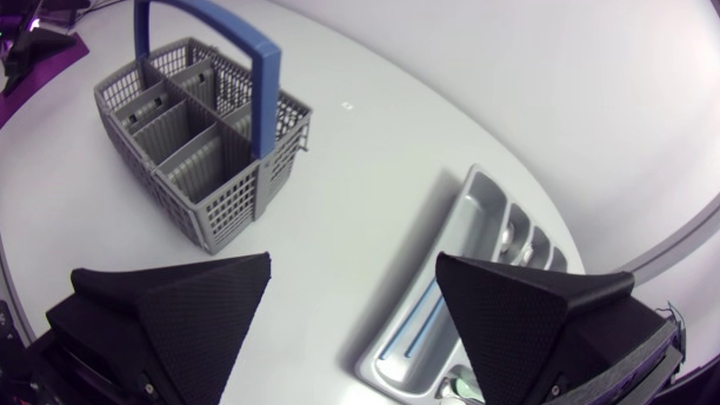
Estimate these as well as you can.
| 3D dist the surface at <190, 80> to the surface at <162, 93> | 0.038 meters |
| closer: the surface at <306, 2> or the surface at <417, 366> | the surface at <417, 366> |
| distance from camera to the surface at <586, 187> | 0.555 meters |
| depth of the surface at <355, 168> | 0.387 meters |
| closest between the surface at <190, 80> and the surface at <490, 114> | the surface at <190, 80> |
| the surface at <162, 93> depth value | 0.217 meters |
| line length the surface at <586, 187> to the surface at <306, 2> | 0.955 meters |
